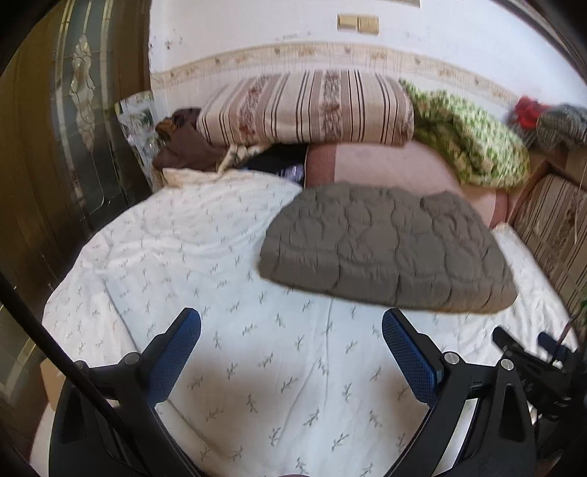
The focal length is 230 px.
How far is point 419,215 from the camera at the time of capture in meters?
0.410

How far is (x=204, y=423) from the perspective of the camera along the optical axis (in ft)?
0.643

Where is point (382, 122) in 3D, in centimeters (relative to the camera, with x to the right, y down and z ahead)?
(27.8, -37.8, 58.1)

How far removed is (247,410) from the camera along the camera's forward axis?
0.720ft

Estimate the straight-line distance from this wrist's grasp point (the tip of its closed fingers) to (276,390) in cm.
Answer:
19.0

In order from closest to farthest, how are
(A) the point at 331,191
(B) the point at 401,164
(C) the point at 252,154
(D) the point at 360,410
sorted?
(D) the point at 360,410, (A) the point at 331,191, (B) the point at 401,164, (C) the point at 252,154

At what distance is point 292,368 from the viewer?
0.273 meters

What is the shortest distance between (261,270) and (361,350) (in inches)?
9.12

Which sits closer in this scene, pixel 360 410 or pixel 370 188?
pixel 360 410

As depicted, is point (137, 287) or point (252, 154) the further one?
point (252, 154)

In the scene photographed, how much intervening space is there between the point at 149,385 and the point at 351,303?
0.351 metres

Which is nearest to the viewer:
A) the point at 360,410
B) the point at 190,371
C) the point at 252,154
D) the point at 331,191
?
the point at 360,410

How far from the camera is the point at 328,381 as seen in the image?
0.255m

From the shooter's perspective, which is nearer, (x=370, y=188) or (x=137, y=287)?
(x=137, y=287)

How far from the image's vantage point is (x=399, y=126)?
57.7 cm

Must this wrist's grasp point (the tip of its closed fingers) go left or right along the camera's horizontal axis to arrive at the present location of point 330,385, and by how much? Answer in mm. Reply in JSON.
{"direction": "right", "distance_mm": 51}

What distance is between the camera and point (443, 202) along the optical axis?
0.441 m

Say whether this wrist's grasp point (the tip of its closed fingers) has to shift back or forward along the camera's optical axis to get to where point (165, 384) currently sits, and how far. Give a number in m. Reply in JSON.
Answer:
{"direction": "back", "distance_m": 0.065}

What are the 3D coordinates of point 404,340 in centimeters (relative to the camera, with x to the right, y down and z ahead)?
(5.0, 4.3, 8.6)

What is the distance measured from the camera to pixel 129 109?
68.0 cm

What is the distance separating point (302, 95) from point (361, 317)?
27.16 inches

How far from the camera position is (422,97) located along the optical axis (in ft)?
1.844

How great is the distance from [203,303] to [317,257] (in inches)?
8.05

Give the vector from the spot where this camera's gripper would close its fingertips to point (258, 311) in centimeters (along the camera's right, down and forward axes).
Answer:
(-5.4, 7.2, 22.1)

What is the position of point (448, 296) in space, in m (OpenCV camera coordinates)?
(0.262, 0.086, 0.305)

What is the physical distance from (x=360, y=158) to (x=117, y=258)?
75.2cm

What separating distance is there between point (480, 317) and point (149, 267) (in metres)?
0.697
